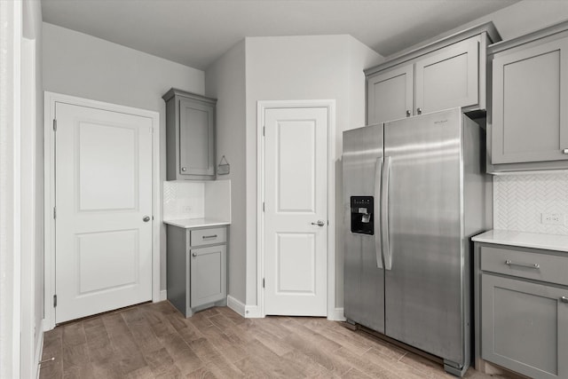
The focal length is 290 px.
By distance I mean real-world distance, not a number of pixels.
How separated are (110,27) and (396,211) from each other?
3.16 m

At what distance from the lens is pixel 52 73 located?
9.14 ft

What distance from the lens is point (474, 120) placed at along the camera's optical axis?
8.27 feet

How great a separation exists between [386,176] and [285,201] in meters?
1.04

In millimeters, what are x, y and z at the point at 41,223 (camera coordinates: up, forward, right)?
(-286, 2486, -2060)

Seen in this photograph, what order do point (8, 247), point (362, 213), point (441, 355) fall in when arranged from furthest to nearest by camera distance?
point (362, 213), point (441, 355), point (8, 247)

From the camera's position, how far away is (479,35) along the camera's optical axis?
232cm

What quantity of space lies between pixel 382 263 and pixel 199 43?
2.85m

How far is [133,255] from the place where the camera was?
10.5 feet

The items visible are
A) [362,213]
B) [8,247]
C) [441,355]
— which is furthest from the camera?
[362,213]

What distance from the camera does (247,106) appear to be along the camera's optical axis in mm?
2998

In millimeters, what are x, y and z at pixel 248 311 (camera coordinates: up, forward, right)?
(-1221, 2941, -352)

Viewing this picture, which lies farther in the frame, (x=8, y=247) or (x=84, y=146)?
(x=84, y=146)

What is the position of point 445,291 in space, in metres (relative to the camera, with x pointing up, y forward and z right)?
(-0.71, 2.04, 1.13)

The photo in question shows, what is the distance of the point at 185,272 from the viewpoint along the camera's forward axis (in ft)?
9.68

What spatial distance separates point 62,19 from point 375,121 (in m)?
3.13

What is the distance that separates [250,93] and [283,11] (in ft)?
2.59

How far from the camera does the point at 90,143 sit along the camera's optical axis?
116 inches

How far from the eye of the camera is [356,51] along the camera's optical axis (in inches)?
118

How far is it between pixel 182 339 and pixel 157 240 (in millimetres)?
1255

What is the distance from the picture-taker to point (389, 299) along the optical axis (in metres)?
2.33

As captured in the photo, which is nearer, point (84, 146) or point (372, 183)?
point (372, 183)

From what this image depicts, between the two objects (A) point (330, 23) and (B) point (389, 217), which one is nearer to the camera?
(B) point (389, 217)
